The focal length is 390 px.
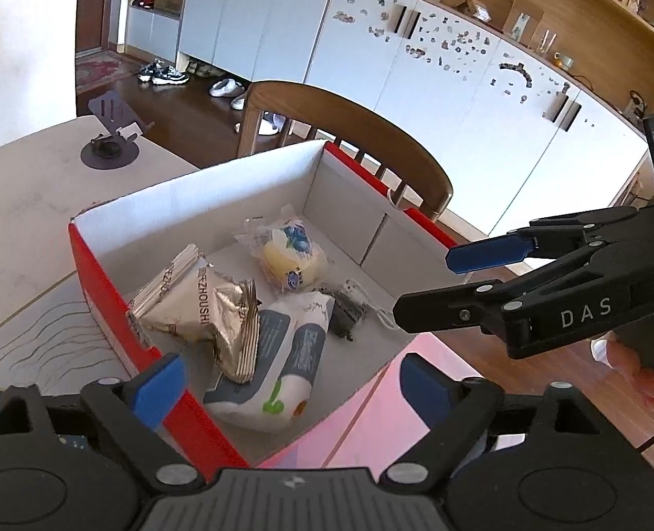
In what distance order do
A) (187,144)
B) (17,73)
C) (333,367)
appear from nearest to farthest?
(333,367)
(17,73)
(187,144)

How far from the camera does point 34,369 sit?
0.249 metres

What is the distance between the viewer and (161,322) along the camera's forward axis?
253mm

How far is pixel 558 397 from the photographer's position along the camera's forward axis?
8.0 centimetres

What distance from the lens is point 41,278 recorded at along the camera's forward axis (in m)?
0.303

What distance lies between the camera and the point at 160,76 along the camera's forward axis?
208.9 cm

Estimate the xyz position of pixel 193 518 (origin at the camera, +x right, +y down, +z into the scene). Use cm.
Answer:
(-1.9, 3.7, 4.7)

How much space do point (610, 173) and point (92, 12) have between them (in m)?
3.295

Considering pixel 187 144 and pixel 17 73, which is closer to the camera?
pixel 17 73

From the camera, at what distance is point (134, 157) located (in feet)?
1.505

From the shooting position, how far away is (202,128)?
1.889m

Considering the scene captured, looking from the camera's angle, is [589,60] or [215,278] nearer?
[215,278]

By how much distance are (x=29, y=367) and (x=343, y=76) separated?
1883mm

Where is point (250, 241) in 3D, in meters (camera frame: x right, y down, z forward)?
(-0.075, -0.024, 0.378)

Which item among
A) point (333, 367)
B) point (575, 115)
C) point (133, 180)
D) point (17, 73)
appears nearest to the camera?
point (333, 367)

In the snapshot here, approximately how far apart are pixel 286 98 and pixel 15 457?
0.752 metres

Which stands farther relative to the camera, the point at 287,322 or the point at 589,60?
the point at 589,60

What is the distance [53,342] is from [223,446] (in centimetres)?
20.3

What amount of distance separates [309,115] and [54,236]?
0.522 m

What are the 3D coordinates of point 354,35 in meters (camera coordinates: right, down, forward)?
(0.151, -1.087, 1.646)

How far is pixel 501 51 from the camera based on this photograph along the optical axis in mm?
1379

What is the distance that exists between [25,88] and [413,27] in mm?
1545

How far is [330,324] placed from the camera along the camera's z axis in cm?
35.9
